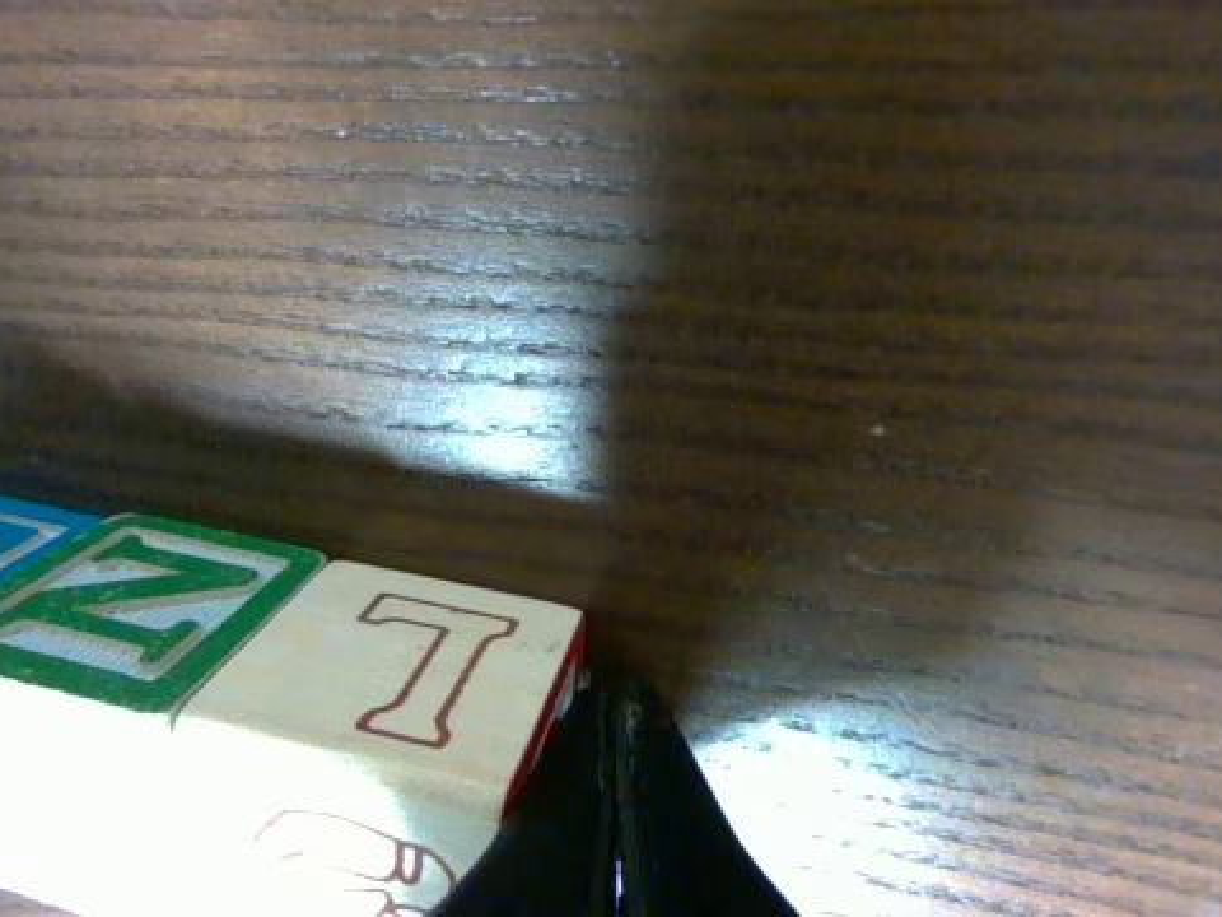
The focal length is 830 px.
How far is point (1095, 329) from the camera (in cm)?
6.9
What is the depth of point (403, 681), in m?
0.078
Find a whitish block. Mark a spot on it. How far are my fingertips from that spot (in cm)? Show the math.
Where the fingertips would meet: at (599, 758), depth ≈ 9.5 cm
Whitish block: at (362, 734), depth ≈ 7.2 cm
Ahead = object depth − fingertip depth = 7.2 − 9.5 = -2.3 cm
Right of the fingertips ≈ -2.1 cm
Down from the fingertips ≈ -1.1 cm
Total distance = √(ahead² + right² + down²) = √((-2.3)² + (-2.1)² + (-1.1)²) = 3.3 cm
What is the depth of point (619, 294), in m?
0.077
